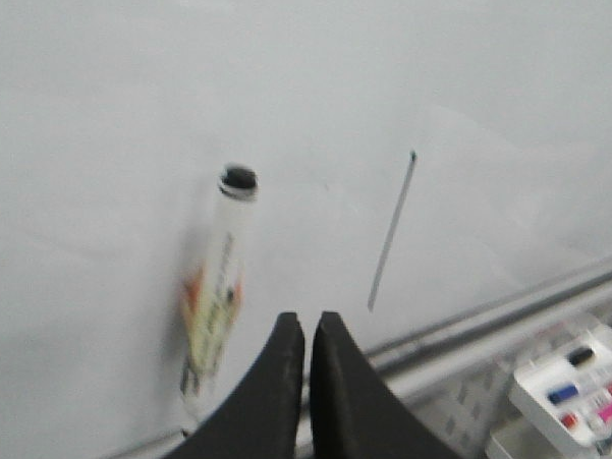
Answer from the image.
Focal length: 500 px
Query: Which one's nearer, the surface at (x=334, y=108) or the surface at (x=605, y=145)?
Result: The surface at (x=334, y=108).
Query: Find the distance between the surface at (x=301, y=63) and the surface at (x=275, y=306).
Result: Approx. 0.126 meters.
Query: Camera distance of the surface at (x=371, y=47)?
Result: Approx. 0.213 meters.
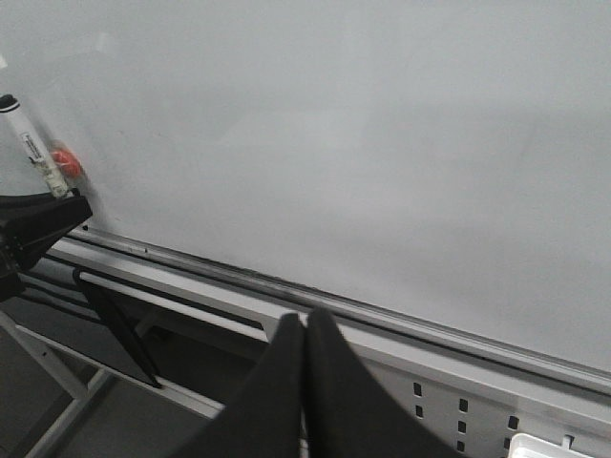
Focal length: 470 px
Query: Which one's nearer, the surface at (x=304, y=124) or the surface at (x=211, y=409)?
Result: The surface at (x=304, y=124).
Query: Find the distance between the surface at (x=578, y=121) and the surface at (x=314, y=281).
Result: Approx. 0.222 meters.
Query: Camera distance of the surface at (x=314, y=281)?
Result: Approx. 0.369 meters.
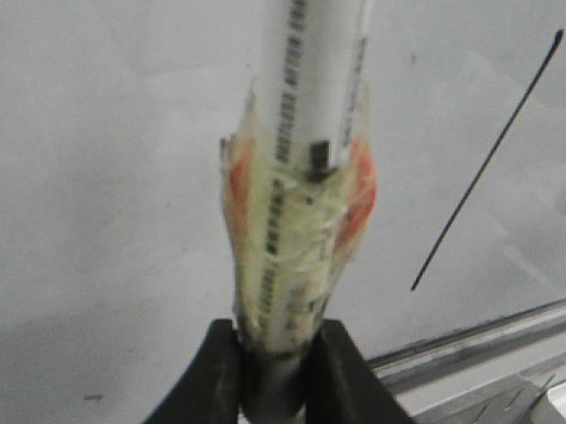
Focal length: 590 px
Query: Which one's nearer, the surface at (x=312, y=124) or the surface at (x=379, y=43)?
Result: The surface at (x=312, y=124).
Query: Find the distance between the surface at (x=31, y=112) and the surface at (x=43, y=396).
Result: Approx. 0.078 meters.
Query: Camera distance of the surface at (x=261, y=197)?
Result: Approx. 0.079 meters.
